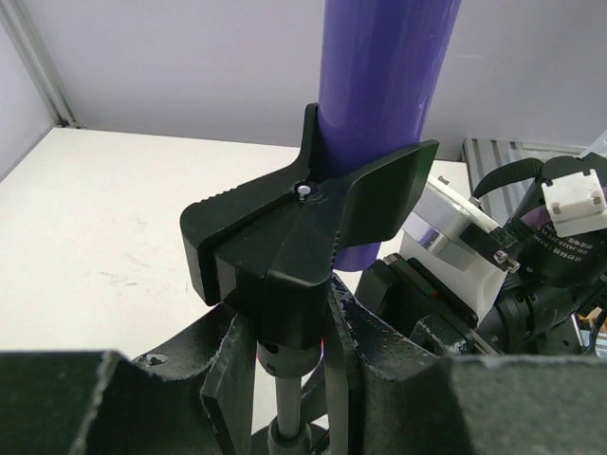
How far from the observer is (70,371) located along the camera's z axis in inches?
1.29

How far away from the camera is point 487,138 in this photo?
0.674 meters

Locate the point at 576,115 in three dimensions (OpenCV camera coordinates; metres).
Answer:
(0.414, -0.171, 0.624)

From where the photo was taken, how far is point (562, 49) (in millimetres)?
559

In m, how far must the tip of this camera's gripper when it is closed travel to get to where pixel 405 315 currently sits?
0.101

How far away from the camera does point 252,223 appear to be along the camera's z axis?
0.356 feet

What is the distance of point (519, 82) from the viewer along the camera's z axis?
0.601 m

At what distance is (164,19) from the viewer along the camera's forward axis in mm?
597

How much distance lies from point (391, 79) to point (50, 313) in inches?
19.64

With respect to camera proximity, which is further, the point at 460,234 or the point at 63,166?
the point at 63,166

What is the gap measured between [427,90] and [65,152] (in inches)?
27.82

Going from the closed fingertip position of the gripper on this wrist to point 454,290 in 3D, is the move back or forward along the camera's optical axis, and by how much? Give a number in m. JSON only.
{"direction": "forward", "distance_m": 0.060}

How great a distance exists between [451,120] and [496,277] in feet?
1.736

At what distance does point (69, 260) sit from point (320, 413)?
417 millimetres

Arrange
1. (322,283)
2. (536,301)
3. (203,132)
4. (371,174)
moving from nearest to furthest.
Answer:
(322,283) < (371,174) < (536,301) < (203,132)

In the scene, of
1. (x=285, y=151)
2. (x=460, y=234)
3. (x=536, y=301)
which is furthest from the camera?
(x=285, y=151)

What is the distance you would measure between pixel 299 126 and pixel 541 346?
0.480 metres

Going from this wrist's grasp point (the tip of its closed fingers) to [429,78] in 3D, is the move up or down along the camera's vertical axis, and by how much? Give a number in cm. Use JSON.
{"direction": "up", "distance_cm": 5.9}

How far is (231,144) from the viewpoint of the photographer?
67.5 cm

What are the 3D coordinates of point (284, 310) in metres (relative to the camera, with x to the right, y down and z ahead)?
(-0.005, 0.020, 0.100)

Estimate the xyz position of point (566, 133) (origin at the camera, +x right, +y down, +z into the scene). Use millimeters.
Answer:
(414, -149, 647)

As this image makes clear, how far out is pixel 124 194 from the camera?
59.8 centimetres

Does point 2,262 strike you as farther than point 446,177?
No

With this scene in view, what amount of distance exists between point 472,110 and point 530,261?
18.58 inches

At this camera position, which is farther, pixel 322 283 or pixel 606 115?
pixel 606 115

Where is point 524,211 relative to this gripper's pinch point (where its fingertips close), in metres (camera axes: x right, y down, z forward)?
(0.127, -0.029, 0.082)

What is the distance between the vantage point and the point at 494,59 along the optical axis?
0.581 meters
